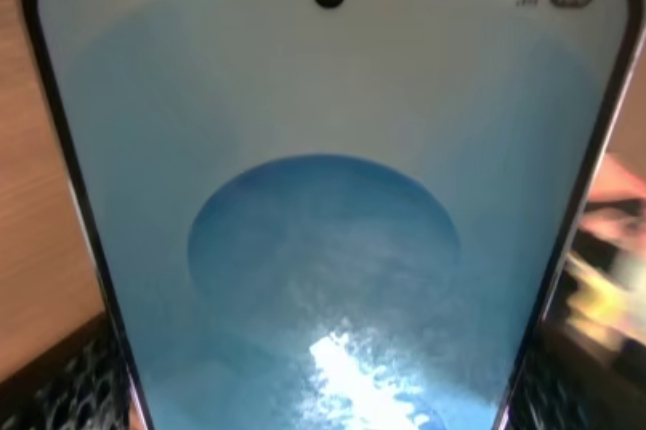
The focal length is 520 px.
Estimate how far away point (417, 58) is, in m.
0.062
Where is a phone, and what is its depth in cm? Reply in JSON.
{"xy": [332, 100], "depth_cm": 6.4}
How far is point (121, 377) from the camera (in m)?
0.087
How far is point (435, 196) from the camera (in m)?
0.070
